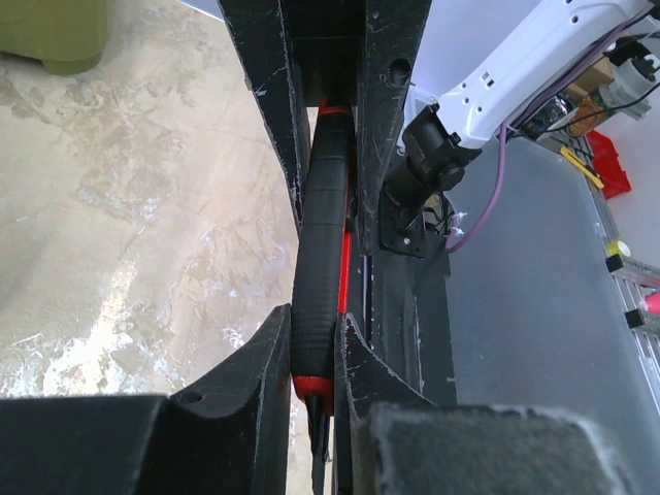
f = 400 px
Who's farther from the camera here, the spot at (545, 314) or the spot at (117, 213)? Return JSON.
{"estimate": "spot at (545, 314)"}

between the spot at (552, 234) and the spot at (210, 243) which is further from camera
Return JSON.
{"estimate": "spot at (552, 234)"}

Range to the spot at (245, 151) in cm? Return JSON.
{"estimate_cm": 51.8}

